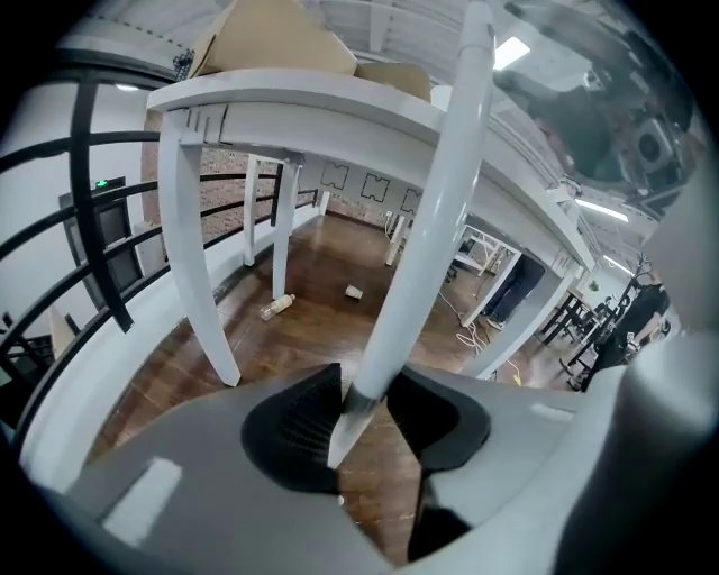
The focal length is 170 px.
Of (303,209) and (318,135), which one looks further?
(303,209)

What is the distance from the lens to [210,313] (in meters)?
0.305

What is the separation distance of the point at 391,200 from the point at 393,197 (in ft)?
0.041

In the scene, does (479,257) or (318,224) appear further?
(479,257)

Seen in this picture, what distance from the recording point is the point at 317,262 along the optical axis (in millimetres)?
1401

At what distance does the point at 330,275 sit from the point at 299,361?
29.25 inches

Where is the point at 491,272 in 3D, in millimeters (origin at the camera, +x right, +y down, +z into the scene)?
(2798, -234, 3087)

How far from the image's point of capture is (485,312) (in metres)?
1.578

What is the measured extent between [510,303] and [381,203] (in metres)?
1.858

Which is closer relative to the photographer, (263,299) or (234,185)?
(263,299)

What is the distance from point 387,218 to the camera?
9.909ft

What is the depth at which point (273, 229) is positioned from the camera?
57.41 inches

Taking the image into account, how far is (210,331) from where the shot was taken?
31.7 centimetres

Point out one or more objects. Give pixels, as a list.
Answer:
- black railing (82, 202)
- white handle (422, 259)

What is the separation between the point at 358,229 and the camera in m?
2.717

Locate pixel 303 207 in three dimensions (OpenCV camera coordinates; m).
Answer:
(-0.887, -1.204, 2.475)

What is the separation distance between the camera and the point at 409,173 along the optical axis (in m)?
0.160

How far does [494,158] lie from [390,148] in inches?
4.14
